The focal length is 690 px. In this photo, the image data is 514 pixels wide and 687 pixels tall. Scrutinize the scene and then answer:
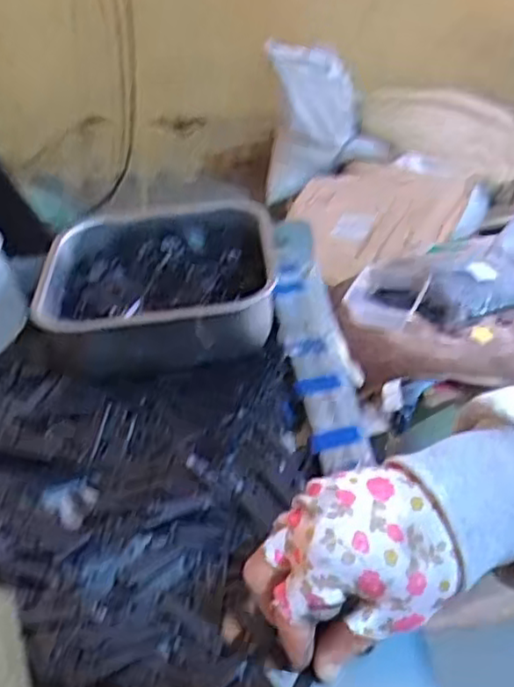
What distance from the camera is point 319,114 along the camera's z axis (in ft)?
7.886

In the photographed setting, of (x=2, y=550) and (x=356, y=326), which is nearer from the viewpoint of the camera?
(x=2, y=550)

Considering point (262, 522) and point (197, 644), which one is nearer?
point (197, 644)

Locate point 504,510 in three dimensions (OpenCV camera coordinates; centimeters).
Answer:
(10.9, 7.3, 29.0)

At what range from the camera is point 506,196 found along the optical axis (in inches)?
86.04

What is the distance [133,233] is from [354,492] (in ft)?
1.306

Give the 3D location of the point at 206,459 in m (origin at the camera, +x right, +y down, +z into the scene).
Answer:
(-0.033, 0.076, 0.446)

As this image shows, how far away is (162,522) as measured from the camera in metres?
0.401

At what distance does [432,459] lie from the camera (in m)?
0.308

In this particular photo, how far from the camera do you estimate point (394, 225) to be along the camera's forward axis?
1.944 m

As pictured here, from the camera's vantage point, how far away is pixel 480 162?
210.7 centimetres

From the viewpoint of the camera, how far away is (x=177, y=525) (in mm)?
401

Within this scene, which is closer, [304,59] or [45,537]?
[45,537]

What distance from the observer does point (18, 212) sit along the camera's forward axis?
1.788m

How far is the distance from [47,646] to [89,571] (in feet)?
0.160

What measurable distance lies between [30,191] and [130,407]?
55.71 inches

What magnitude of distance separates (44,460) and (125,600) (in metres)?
0.132

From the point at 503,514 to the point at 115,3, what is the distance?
2386 millimetres

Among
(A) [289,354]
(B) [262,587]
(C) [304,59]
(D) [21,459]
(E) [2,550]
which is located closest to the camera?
(B) [262,587]

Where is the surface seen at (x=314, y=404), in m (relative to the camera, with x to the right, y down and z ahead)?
(0.039, 0.042, 0.466)

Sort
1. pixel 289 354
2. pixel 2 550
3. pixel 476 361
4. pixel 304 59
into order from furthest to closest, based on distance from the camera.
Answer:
pixel 304 59 → pixel 476 361 → pixel 289 354 → pixel 2 550

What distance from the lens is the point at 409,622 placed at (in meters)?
0.296

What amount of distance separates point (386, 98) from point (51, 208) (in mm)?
1173
